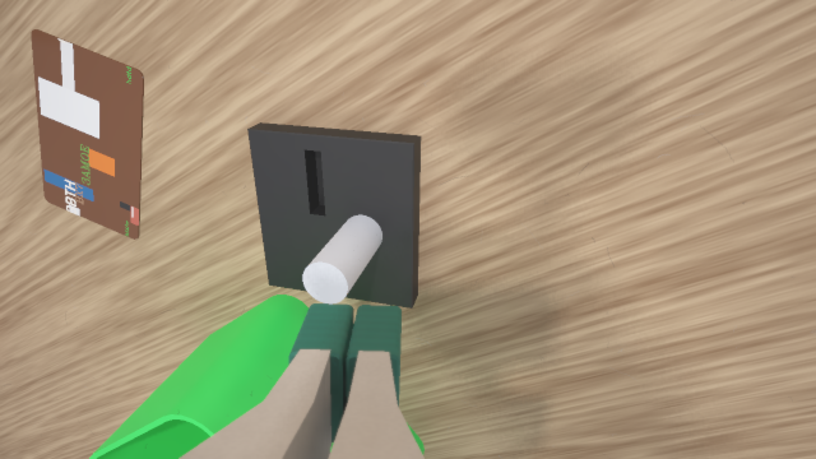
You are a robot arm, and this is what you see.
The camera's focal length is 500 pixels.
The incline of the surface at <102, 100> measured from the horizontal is 0°.
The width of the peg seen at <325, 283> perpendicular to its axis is 1.6 centimetres.
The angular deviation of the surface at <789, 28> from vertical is 90°.
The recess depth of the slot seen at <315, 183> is 0.9 centimetres.
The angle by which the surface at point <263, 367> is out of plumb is 0°.
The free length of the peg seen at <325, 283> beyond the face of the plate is 3.8 centimetres.
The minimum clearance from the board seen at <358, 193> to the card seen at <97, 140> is 5.4 centimetres.
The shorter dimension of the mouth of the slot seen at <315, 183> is 0.7 centimetres.
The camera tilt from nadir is 30°.
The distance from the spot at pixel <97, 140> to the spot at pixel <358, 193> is 12.9 centimetres.
